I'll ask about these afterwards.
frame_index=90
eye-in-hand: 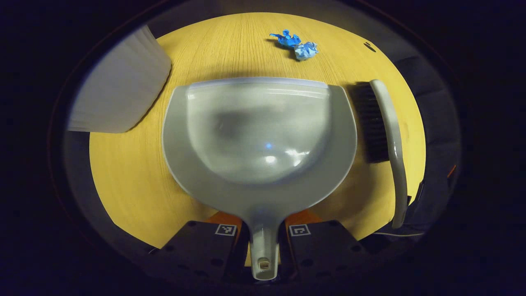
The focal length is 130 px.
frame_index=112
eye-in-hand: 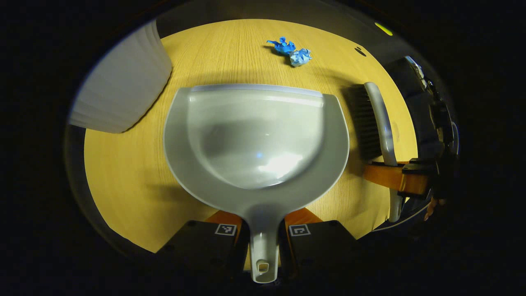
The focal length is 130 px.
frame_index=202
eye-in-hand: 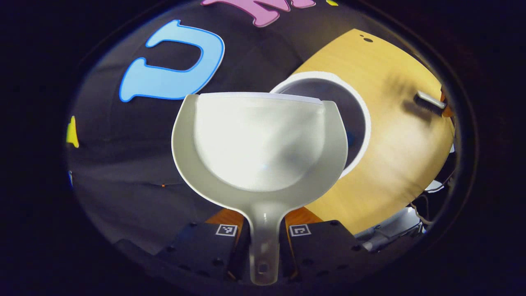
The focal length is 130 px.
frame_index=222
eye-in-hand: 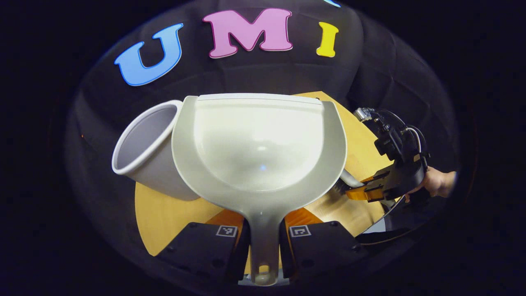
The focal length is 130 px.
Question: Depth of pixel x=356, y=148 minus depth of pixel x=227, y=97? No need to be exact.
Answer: 26 cm

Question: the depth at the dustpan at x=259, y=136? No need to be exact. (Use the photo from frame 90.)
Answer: 15 cm

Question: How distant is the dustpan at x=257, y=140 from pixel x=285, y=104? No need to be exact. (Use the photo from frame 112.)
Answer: 6 cm

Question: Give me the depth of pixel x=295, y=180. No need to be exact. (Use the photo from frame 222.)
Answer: 15 cm

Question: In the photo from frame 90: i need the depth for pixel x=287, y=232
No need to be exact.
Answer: 7 cm

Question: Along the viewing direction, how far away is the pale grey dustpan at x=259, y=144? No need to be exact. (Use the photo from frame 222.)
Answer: 16 cm

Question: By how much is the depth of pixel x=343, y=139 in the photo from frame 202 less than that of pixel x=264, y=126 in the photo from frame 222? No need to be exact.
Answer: 3 cm

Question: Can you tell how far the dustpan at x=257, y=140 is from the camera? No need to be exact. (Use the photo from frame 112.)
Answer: 16 cm

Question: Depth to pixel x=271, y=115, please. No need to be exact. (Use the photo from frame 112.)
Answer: 16 cm

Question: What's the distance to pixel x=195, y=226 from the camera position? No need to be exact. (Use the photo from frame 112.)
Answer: 7 cm

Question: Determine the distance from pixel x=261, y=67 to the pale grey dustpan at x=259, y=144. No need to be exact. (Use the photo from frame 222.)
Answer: 52 cm

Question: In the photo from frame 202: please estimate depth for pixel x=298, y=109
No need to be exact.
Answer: 15 cm

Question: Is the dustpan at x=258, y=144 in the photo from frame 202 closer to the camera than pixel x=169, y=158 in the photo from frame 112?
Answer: no

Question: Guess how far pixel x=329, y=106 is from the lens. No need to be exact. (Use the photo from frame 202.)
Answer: 15 cm

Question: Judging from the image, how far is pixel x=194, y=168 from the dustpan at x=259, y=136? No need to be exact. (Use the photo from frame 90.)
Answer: 9 cm

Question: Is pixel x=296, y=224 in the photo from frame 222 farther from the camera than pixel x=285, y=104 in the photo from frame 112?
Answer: no

